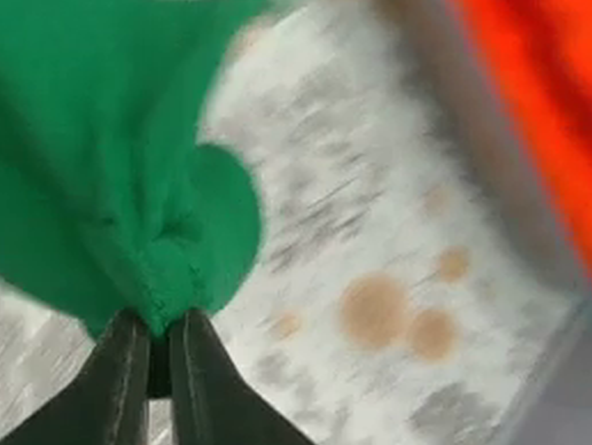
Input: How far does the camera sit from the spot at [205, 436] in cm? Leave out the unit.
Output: 9.0
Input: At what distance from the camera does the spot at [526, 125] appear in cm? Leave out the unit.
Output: 44.3
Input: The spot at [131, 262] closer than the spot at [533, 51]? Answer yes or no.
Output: Yes.
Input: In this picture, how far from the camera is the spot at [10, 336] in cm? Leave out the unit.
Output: 38.4
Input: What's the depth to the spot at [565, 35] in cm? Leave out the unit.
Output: 43.4
